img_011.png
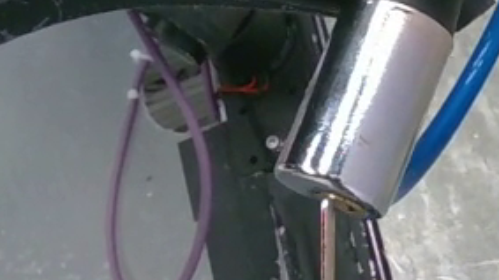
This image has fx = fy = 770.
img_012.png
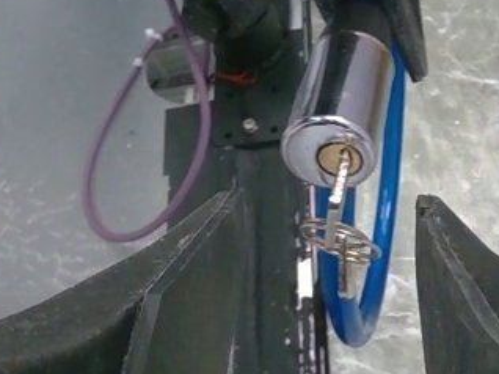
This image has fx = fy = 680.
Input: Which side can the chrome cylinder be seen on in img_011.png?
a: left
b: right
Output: b
